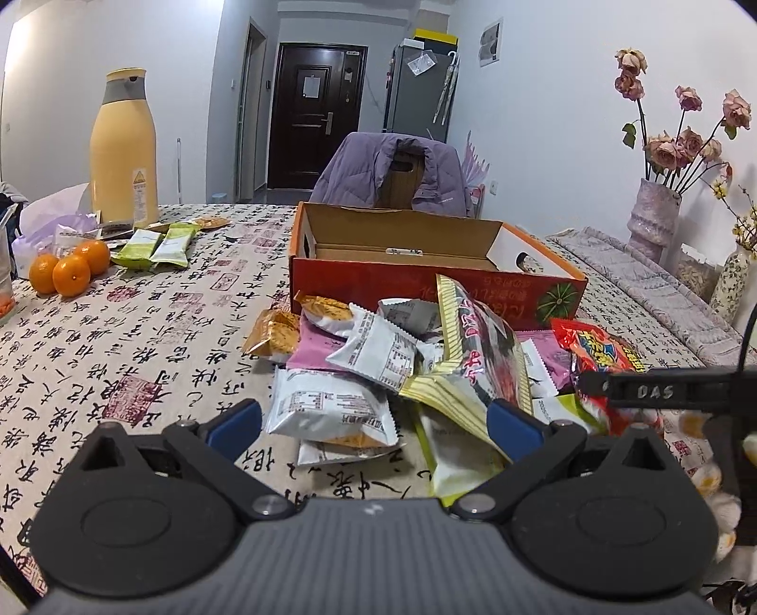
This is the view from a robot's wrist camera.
Identify the one closer to the camera: the purple jacket located at (356, 171) or the white packet located at (324, 406).
A: the white packet B: the purple jacket
Answer:
A: the white packet
Need to know how long the white packet located at (324, 406) is before moving on.
A: 3.5 centimetres B: 7.2 centimetres C: 1.7 centimetres
Answer:
B: 7.2 centimetres
Checking: how far is the orange cardboard box located at (377, 240) from my camera right now?
A: 53.0 centimetres B: 28.6 centimetres
Answer:
A: 53.0 centimetres
